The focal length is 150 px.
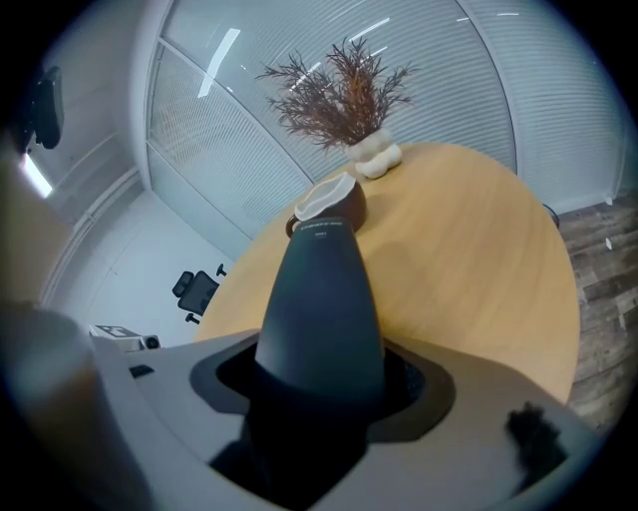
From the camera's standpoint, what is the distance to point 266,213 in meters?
1.118

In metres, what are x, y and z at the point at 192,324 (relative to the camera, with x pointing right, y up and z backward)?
(-1.893, -1.023, -1.713)

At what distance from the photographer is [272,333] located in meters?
0.065

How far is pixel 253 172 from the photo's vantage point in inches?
33.68

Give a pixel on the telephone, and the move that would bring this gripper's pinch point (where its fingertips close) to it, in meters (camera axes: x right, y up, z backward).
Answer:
(319, 299), offset (0.006, 0.030, 0.030)

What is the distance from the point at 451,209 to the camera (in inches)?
4.70

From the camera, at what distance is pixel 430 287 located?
0.311ft

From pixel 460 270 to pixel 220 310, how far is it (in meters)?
0.534

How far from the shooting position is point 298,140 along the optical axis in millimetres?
649

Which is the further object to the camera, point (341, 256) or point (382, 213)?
point (382, 213)

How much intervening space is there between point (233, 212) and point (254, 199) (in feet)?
1.141

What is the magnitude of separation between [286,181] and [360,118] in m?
0.755

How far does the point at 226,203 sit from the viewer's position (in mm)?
1155

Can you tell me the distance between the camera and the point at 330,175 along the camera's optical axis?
60.0 centimetres

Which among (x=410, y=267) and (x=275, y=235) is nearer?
(x=410, y=267)

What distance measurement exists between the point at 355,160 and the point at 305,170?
0.607 m

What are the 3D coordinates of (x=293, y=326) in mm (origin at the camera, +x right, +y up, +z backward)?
(-13, -33, -66)

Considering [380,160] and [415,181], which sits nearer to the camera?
[415,181]
